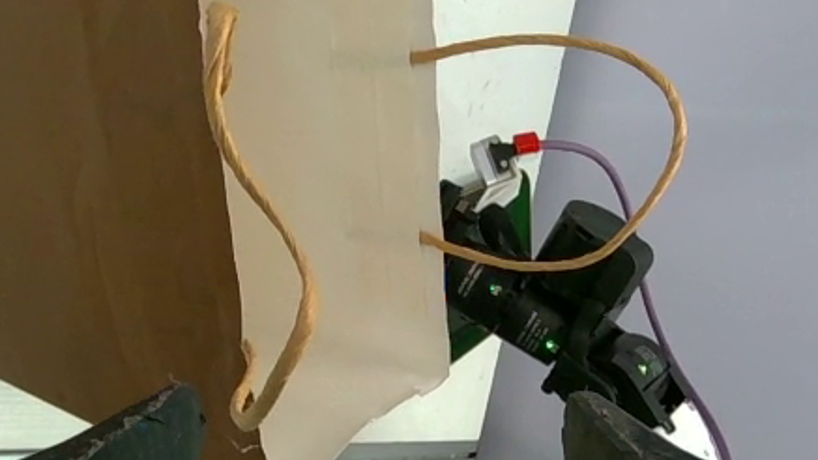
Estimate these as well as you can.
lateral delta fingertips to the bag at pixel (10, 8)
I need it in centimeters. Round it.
13 cm left

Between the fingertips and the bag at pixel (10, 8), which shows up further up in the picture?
the bag at pixel (10, 8)

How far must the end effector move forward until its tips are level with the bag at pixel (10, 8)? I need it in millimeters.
150 mm

